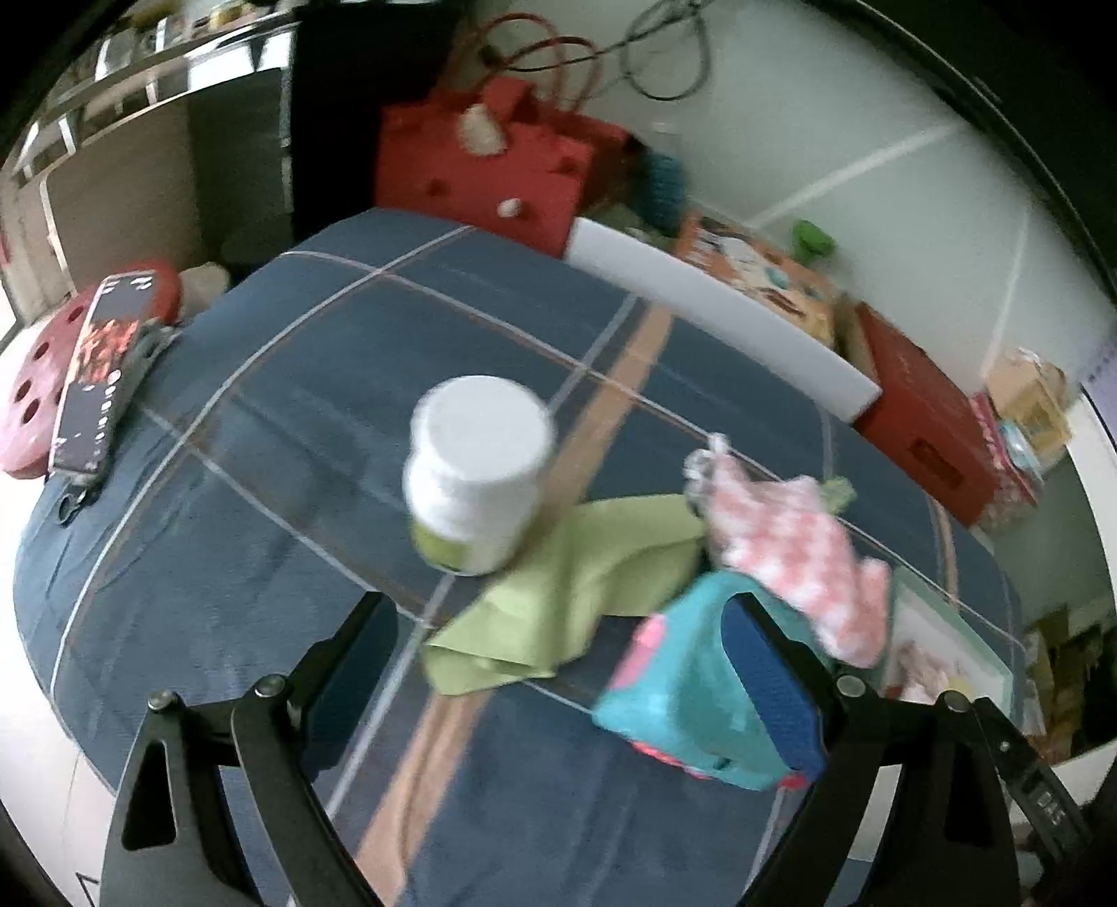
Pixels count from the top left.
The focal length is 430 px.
How much distance separates the camera from the jar at (480,475)? Tell me briefly. The jar at (480,475) sits about 14.6 centimetres away.
Planning a pinch grasp on the cloth at (567,591): how wide is it? Tell me briefly. Close to 5.9 centimetres.
